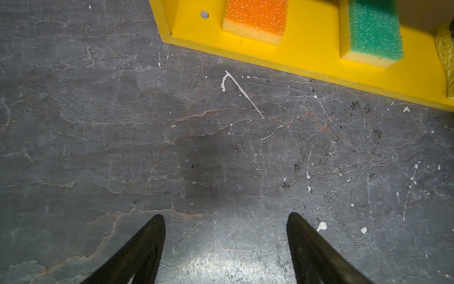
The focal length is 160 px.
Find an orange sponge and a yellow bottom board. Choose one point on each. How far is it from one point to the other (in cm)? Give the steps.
Orange sponge: at (254, 19), depth ≈ 17.3 cm
Yellow bottom board: at (306, 54), depth ≈ 19.6 cm
Difference across the image ≈ 7.3 cm
Depth difference = 19.6 - 17.3 = 2.3 cm
Straight-line distance = √(difference across the image² + depth difference²) = √(7.3² + 2.3²) = 7.7 cm
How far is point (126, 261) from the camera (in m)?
0.06
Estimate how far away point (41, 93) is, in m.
0.16
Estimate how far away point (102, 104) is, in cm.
16.3
